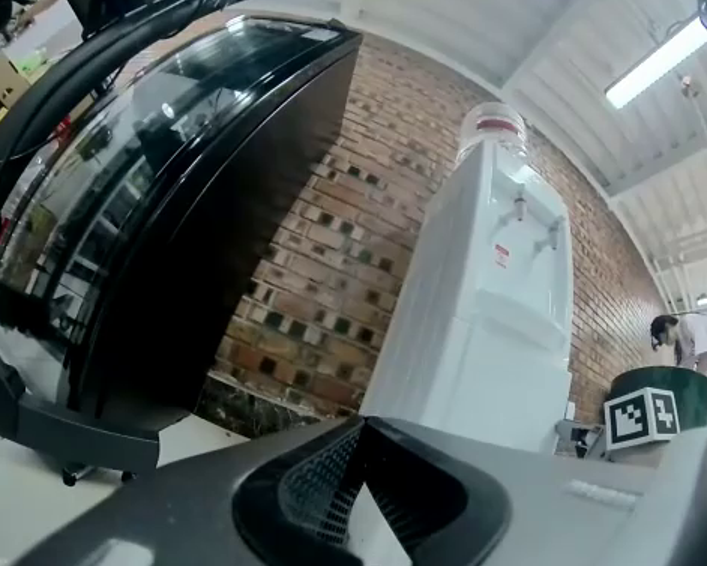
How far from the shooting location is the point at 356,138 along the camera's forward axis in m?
0.846

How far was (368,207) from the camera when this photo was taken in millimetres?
764

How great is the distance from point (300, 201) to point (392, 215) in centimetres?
31.1

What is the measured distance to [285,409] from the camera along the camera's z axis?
0.522m

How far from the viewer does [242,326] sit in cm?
57.5

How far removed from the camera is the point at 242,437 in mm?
465

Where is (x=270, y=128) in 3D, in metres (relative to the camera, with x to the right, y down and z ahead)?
(-0.144, -0.274, 0.353)

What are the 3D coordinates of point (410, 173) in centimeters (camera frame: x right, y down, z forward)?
(22.2, -44.0, 85.3)

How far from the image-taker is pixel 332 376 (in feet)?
1.930

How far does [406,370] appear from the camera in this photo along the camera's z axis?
0.341 metres

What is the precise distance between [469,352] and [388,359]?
0.207 m

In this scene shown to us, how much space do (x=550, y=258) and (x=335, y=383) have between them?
0.619 metres

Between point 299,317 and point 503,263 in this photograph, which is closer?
point 503,263

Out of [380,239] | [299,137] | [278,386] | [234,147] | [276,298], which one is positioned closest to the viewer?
[234,147]

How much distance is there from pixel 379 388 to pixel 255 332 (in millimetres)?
365

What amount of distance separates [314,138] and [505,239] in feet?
1.768

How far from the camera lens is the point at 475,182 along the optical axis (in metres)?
0.388

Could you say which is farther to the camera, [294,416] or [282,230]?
[282,230]

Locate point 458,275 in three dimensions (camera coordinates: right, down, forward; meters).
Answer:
(0.154, -0.013, 0.315)

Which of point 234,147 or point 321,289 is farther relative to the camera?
point 321,289

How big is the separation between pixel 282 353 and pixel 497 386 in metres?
0.509

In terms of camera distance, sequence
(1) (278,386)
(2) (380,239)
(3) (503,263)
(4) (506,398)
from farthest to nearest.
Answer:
(2) (380,239)
(1) (278,386)
(3) (503,263)
(4) (506,398)

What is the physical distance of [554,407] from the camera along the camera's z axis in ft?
0.908
